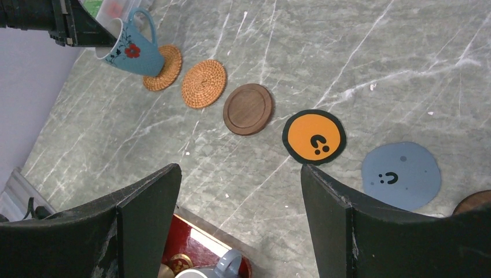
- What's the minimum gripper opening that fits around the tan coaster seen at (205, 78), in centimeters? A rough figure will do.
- Roughly 10cm
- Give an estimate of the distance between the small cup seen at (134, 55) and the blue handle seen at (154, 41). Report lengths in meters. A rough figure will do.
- Roughly 0.07m
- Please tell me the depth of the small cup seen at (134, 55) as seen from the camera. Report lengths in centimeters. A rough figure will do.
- Roughly 45cm
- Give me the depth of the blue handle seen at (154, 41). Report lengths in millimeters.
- Roughly 500mm
